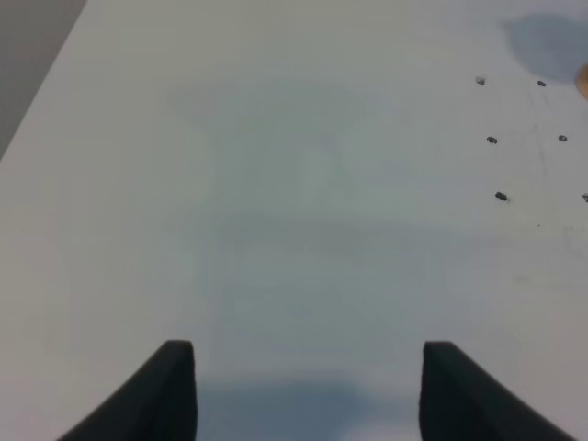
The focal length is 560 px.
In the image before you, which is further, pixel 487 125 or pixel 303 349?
pixel 487 125

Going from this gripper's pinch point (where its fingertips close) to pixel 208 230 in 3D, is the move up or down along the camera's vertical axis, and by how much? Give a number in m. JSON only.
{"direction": "up", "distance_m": 0.026}

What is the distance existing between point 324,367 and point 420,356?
0.199 metres

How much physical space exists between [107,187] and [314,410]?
20.1cm

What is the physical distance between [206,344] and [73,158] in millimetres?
174

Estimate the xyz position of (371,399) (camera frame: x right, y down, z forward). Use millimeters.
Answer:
(38, 91, 291)

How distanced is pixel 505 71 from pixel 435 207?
172 mm

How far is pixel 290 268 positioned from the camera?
340 millimetres

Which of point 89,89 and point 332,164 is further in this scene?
point 89,89

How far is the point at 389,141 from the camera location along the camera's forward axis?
41.3 cm

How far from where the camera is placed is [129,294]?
1.063 ft

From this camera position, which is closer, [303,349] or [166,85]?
[303,349]

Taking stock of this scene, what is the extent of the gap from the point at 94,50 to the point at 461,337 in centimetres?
36.5

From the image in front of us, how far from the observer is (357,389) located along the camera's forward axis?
0.967 ft

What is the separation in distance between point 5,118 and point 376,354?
0.314 meters

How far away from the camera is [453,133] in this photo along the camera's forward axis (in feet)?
1.382

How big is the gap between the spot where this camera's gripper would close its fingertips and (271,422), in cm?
17.4

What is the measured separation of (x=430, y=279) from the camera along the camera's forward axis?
13.35 inches

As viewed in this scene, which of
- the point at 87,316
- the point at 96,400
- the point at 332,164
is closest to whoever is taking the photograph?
the point at 96,400

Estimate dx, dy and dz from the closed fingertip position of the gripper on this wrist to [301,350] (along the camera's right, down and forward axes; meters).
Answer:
(-0.002, 0.040, 0.183)

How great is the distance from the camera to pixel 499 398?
0.314 feet

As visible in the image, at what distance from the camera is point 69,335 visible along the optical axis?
1.007ft

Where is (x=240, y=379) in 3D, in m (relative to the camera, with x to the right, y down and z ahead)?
(-0.031, 0.082, 0.295)

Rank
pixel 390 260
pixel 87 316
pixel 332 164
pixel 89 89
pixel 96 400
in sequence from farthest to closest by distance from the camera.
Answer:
pixel 89 89 > pixel 332 164 > pixel 390 260 > pixel 87 316 > pixel 96 400

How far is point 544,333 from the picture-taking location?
32.0cm

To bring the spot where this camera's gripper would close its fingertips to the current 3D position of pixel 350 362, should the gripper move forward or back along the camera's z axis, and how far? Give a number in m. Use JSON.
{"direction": "forward", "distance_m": 0.180}

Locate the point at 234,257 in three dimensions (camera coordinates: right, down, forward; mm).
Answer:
(-40, 21, 343)
